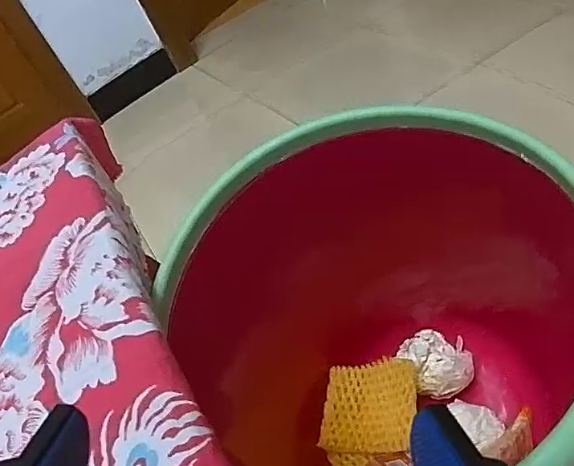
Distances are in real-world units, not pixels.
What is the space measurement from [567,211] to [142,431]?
21.7cm

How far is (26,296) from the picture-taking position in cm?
26.3

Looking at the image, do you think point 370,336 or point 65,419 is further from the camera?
point 370,336

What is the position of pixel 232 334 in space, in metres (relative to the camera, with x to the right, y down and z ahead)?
(-0.036, 0.067, 0.318)

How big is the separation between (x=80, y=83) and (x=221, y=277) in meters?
1.650

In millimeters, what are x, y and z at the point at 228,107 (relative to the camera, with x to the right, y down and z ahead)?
(-178, -394, 1505)

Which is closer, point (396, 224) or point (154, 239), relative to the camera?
point (396, 224)

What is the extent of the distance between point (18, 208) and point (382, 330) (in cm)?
31.6

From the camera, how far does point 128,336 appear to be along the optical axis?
0.211m

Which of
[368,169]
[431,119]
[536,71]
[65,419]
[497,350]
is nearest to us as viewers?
[65,419]

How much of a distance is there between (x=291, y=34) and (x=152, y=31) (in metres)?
0.522

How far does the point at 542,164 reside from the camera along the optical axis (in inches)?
8.81

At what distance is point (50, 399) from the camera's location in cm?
20.1

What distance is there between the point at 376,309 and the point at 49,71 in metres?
1.657

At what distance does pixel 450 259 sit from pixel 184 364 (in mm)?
202

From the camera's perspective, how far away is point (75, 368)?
0.687 ft

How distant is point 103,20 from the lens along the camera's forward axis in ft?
5.206

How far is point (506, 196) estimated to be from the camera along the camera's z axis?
0.266 metres

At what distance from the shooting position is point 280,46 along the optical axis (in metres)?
1.706

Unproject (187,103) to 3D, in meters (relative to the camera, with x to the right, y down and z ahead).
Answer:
(-0.333, -0.447, 1.627)

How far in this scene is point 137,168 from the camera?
144.0 cm

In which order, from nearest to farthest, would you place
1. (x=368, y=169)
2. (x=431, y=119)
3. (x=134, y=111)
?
(x=431, y=119)
(x=368, y=169)
(x=134, y=111)

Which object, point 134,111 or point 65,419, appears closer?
point 65,419
